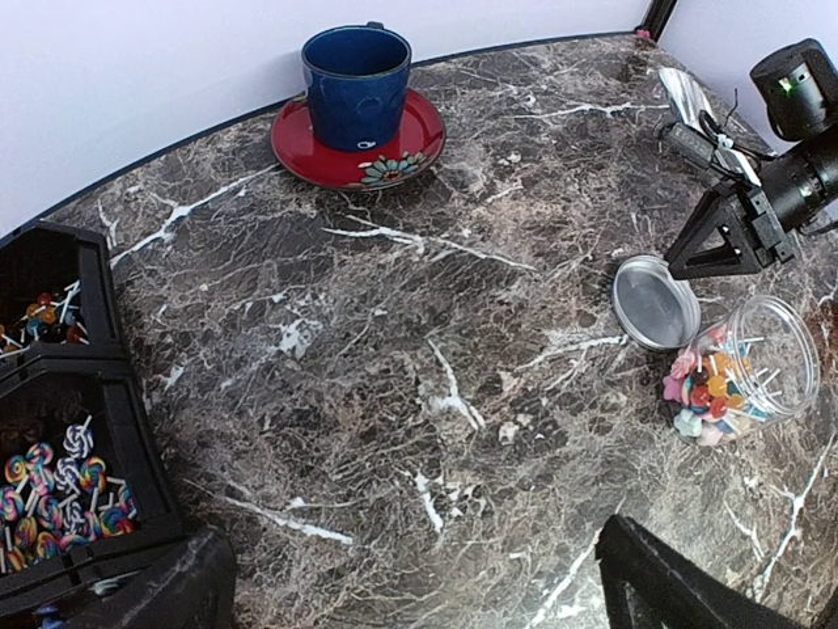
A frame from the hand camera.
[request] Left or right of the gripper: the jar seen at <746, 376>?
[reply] Easy: right.
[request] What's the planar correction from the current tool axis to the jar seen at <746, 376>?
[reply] It's 0.207 m to the right and 0.037 m down.
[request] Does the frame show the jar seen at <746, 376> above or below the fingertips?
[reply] The jar seen at <746, 376> appears above the fingertips in the frame.
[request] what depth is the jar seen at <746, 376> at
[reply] That's 0.222 m.
